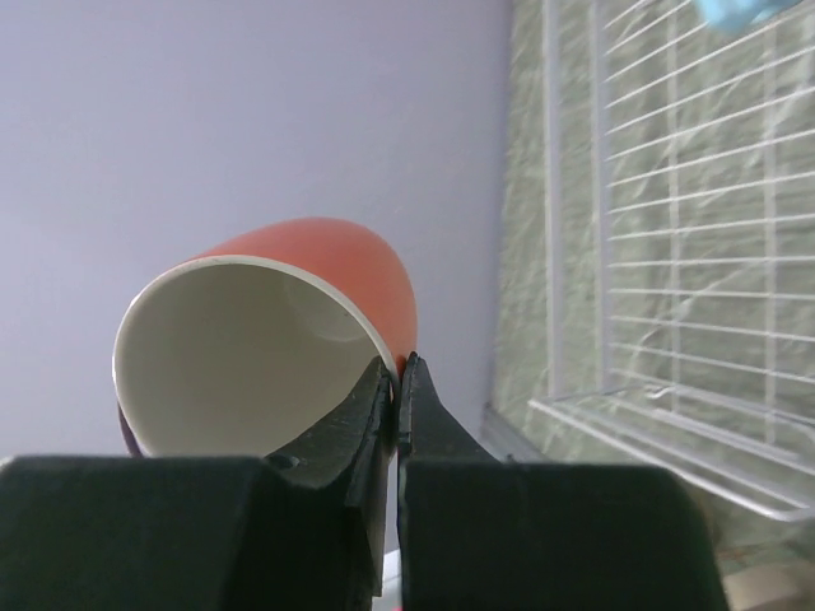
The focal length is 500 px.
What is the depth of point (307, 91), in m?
0.721
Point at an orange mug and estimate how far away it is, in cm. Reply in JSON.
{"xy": [250, 337], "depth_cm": 18.4}
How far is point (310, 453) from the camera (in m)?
0.077
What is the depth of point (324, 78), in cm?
72.4
